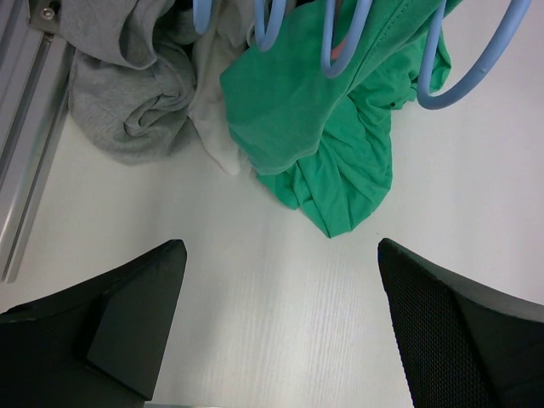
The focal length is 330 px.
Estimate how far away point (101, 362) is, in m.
0.082
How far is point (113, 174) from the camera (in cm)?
34.6
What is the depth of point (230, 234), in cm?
36.4
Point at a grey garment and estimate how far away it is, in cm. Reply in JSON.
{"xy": [129, 110], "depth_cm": 31.2}
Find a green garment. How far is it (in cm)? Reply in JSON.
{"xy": [312, 132], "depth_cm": 17.2}
